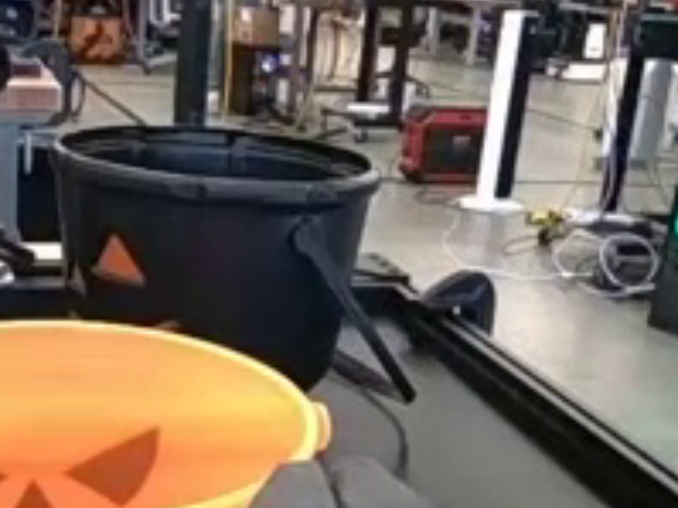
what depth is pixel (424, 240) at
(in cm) around 435.4 cm
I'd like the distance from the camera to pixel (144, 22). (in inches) around 204.4 in
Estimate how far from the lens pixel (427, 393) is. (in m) around 0.657 m
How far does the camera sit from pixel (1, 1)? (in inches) around 23.6 in
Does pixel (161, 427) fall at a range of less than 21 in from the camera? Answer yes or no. yes
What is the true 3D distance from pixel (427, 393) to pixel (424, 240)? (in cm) around 370.9 cm
